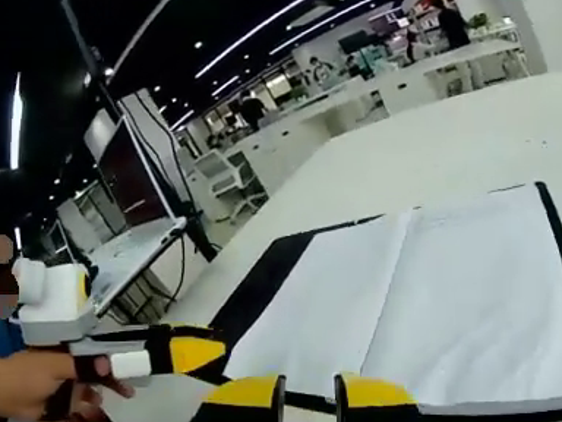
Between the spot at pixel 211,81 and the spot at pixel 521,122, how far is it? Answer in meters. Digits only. 5.963
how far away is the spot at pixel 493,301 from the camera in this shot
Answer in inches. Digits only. 8.3
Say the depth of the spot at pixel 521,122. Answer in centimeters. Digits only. 48.4
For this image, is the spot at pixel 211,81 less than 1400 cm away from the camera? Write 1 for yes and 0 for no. 1
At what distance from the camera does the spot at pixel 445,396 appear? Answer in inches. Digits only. 6.6
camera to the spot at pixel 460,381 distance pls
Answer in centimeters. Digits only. 17.0
